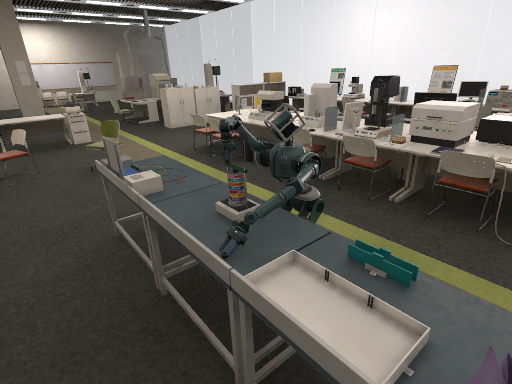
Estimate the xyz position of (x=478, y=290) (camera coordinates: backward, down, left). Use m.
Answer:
(-2.290, 0.752, -1.700)

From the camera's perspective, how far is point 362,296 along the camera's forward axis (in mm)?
1169

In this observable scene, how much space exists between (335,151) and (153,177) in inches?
138.90

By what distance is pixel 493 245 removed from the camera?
2.837 meters

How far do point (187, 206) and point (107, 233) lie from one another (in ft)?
5.679

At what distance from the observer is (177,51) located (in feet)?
61.663

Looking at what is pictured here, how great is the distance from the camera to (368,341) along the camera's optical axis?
100.8 cm

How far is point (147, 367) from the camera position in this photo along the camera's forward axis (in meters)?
1.789

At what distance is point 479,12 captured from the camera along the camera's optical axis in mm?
7129

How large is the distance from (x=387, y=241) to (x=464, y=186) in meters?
0.997

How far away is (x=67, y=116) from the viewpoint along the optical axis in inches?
286.91

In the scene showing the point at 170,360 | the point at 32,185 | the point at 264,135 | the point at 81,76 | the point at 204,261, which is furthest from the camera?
the point at 81,76

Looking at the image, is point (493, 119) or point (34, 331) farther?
point (493, 119)

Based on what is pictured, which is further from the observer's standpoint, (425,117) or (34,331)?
(425,117)

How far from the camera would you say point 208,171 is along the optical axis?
519.6cm

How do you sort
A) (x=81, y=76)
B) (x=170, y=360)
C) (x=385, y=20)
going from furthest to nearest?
(x=81, y=76) → (x=385, y=20) → (x=170, y=360)

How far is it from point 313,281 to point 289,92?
976.6 centimetres

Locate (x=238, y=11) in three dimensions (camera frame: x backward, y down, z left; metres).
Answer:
(-13.542, -8.155, 0.791)

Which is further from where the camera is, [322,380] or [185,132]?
[185,132]

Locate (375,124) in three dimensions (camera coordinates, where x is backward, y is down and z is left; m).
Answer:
(-4.759, -1.072, -1.897)

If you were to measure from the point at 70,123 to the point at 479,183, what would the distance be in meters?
8.241

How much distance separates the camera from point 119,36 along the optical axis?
17829 millimetres

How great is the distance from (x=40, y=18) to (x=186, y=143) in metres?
14.038
